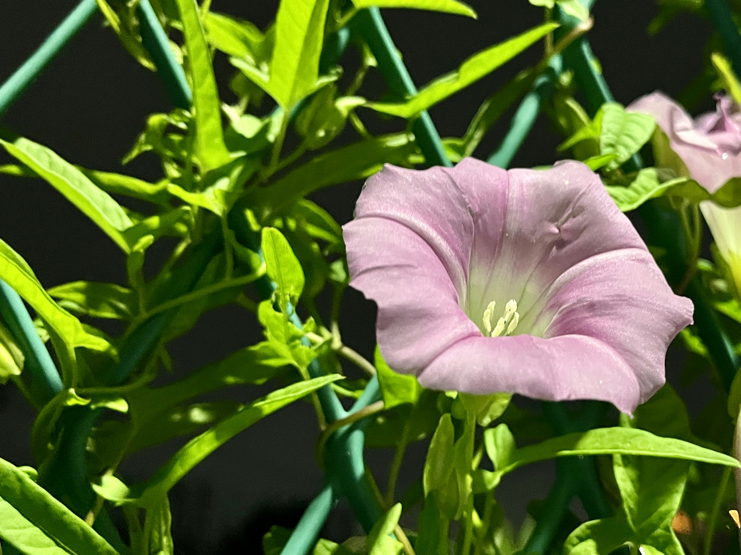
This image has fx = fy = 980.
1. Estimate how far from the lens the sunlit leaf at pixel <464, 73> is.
roughly 179 mm
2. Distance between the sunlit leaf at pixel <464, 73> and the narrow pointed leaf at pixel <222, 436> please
roughly 79 mm
